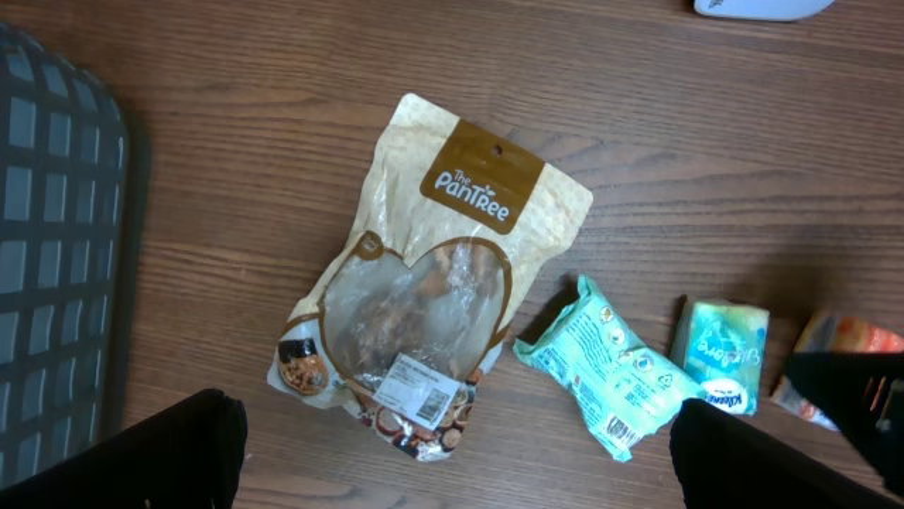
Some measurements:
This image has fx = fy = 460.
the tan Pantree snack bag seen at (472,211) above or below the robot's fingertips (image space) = above
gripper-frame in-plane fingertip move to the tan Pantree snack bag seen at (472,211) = 1.3 cm right; 3.6 cm down
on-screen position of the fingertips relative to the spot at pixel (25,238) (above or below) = below
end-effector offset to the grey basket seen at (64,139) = 21.3 cm left; 2.0 cm up; 18.0 cm forward
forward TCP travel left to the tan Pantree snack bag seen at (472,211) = 21.6 cm
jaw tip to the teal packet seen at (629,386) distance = 25.2 cm
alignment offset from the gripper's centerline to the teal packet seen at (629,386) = 12.0 cm right; 14.4 cm down
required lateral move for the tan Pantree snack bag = right
